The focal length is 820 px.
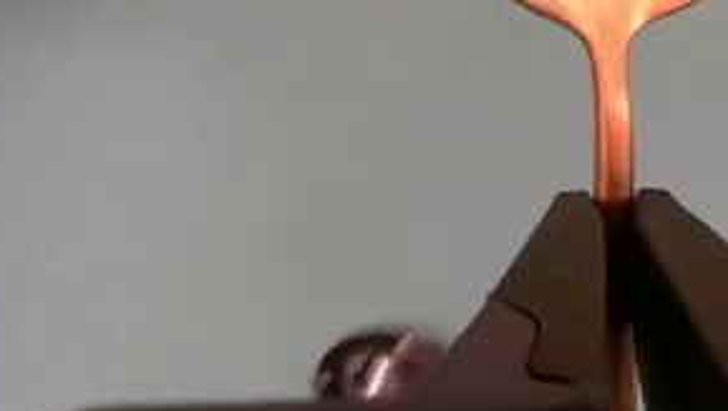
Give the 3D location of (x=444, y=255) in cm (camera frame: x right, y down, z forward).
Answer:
(2.7, 1.6, 26.7)

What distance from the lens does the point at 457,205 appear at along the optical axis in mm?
272

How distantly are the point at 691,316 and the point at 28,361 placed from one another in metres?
0.27

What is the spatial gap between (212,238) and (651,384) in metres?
0.23

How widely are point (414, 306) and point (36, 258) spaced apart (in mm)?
136

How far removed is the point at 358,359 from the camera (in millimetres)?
257

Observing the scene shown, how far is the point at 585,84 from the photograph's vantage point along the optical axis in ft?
0.90

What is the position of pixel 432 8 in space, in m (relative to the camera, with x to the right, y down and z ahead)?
(0.025, -0.073, 0.301)

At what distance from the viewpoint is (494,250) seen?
0.26 meters

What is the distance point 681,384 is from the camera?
2.83 inches

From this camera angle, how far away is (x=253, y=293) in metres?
0.28

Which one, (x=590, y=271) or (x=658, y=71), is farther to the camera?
(x=658, y=71)

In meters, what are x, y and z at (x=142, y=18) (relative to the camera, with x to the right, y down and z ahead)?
(-0.085, -0.074, 0.337)

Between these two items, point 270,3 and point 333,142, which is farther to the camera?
point 270,3

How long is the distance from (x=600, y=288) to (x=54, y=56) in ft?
1.01

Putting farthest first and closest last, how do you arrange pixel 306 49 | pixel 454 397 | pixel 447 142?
pixel 306 49 > pixel 447 142 > pixel 454 397

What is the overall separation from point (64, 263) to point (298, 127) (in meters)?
0.09

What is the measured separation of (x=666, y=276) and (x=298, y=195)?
22.0 cm

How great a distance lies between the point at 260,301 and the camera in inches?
11.06

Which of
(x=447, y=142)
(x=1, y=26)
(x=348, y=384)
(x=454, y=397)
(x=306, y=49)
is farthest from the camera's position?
(x=1, y=26)

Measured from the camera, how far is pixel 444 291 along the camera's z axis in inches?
10.36

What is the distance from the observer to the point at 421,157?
0.923ft

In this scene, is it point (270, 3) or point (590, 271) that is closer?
point (590, 271)
